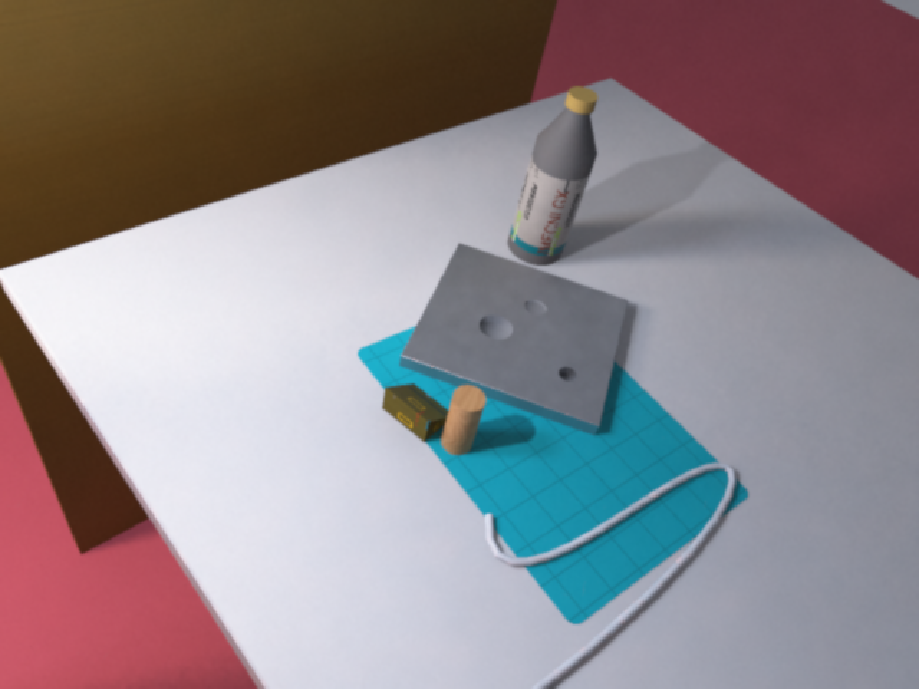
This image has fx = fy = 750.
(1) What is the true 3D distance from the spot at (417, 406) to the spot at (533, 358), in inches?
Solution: 5.5 inches
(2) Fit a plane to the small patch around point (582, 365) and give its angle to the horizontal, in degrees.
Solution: 1 degree
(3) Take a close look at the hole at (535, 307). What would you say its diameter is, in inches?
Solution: 0.9 inches
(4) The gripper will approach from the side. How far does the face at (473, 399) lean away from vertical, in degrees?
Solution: 90 degrees
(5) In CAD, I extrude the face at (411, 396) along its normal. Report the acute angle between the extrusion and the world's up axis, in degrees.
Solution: 34 degrees
